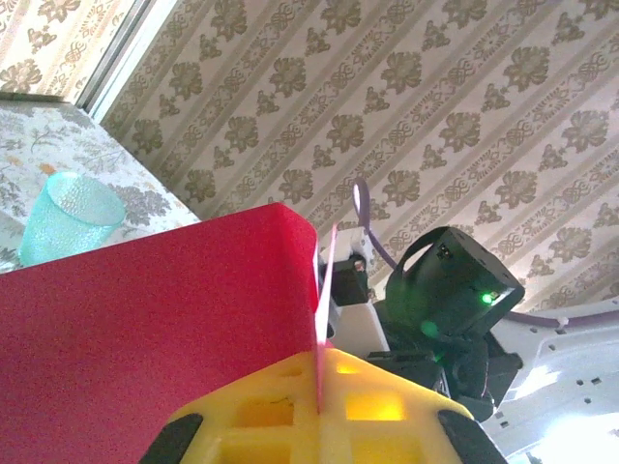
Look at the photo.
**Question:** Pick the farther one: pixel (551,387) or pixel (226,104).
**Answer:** pixel (226,104)

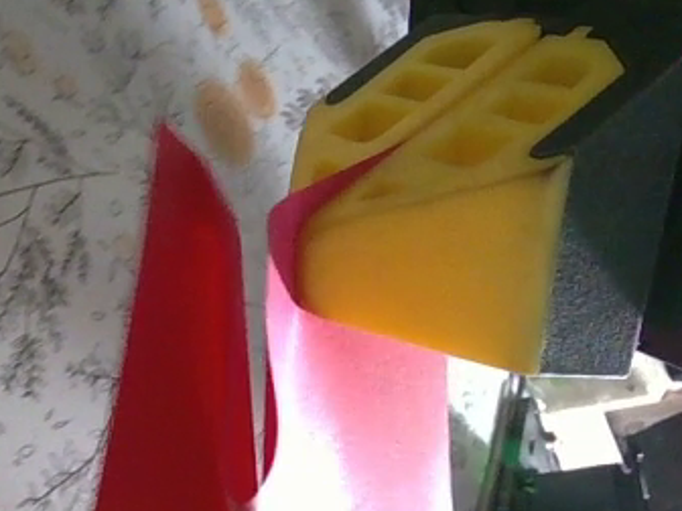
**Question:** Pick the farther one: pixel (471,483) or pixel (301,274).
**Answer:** pixel (471,483)

